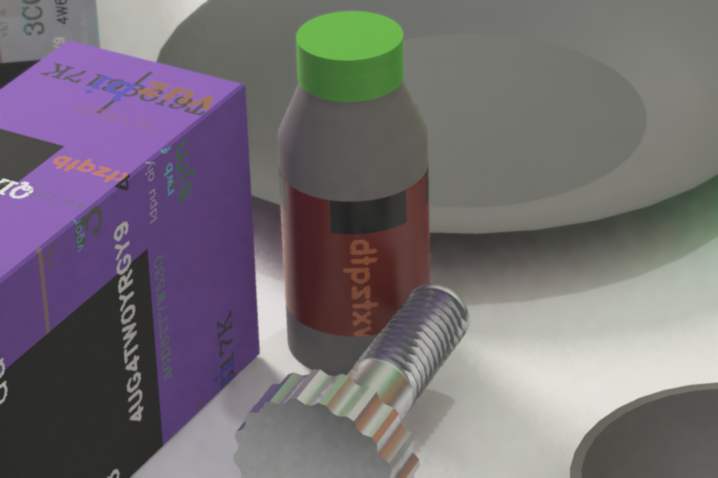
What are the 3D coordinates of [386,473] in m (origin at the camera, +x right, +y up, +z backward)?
(0.007, -0.061, -0.705)

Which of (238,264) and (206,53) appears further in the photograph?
(206,53)

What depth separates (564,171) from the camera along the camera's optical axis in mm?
887

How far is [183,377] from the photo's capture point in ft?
2.523

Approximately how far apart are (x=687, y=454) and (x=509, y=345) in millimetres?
88

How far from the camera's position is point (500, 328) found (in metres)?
0.816

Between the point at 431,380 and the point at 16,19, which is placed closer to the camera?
the point at 431,380

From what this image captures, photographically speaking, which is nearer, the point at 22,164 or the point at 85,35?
the point at 22,164

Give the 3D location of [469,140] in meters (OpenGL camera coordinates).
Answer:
(0.037, 0.033, -0.906)

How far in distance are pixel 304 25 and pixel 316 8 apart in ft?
0.680

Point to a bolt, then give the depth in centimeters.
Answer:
[356, 404], 70.5 centimeters

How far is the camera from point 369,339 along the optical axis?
78.9cm

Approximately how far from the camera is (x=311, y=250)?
77.7 centimetres

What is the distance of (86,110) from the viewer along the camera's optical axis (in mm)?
748

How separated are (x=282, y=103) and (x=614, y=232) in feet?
0.440

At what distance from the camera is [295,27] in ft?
3.160

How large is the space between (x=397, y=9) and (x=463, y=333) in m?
0.230

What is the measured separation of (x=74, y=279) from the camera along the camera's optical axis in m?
0.705
